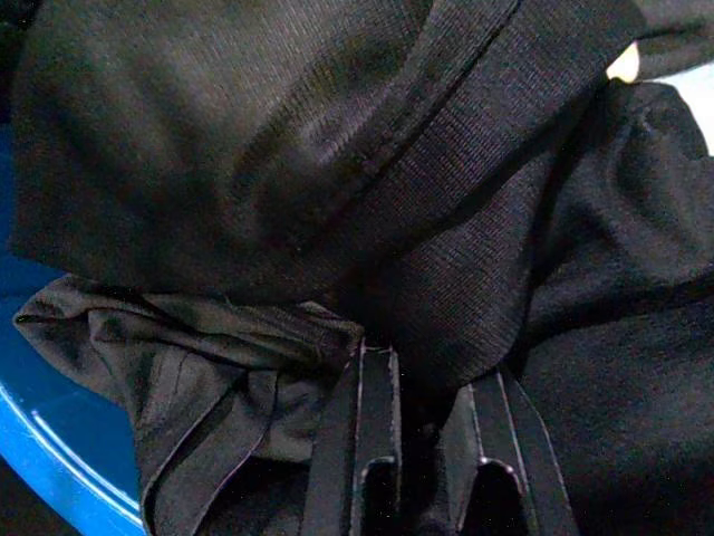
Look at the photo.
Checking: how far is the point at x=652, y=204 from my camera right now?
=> Depth: 0.082 m.
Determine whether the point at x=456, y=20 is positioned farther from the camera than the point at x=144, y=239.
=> No.
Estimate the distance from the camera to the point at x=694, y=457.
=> About 0.087 m.
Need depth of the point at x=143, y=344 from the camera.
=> Its depth is about 0.115 m.
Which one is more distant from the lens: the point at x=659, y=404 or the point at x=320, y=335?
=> The point at x=320, y=335, it's more distant.
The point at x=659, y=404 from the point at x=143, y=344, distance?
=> Around 0.115 m, point to point.
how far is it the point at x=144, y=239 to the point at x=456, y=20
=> I get 0.080 m.
